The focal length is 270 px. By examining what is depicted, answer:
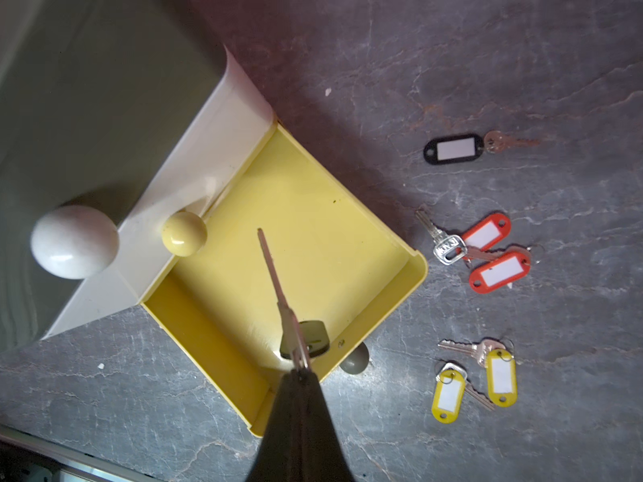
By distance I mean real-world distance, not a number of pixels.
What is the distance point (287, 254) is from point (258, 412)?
0.455 feet

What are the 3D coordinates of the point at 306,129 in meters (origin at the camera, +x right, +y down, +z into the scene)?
(-0.016, -0.104, 0.268)

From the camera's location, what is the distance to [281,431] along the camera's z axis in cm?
6.8

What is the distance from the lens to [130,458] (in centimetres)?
31.8

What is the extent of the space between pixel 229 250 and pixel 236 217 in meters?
0.034

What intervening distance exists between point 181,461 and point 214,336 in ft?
0.523

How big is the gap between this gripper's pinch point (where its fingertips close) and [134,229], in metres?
0.125

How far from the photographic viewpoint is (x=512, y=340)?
0.842ft

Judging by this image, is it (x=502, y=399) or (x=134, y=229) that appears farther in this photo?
(x=502, y=399)

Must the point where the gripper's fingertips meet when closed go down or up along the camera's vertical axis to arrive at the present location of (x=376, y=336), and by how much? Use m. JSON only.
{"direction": "down", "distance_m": 0.038}

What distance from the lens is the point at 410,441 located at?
0.273m

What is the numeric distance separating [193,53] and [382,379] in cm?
28.2

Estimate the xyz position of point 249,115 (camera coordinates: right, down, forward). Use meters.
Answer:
(-0.045, -0.073, 0.164)

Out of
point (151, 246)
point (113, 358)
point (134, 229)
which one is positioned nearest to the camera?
point (134, 229)

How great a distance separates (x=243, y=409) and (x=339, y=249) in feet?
0.526

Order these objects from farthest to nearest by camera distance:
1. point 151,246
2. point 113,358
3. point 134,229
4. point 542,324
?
point 113,358 > point 542,324 > point 151,246 > point 134,229

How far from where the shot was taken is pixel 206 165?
162mm

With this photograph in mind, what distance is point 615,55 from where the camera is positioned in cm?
23.4

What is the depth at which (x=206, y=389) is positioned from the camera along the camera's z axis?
299 mm

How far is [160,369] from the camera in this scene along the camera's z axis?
12.03 inches

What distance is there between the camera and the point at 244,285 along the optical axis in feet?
0.934

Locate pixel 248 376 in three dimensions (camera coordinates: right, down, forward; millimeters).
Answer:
(-75, 129, 273)

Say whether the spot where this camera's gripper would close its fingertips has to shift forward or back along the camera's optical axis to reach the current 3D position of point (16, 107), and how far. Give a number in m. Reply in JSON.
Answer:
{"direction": "back", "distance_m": 0.027}

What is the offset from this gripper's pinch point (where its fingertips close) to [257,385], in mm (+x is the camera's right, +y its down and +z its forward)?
(-58, 88, 176)

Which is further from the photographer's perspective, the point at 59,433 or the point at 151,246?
the point at 59,433

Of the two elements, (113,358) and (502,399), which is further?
(113,358)

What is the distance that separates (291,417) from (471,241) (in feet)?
0.765
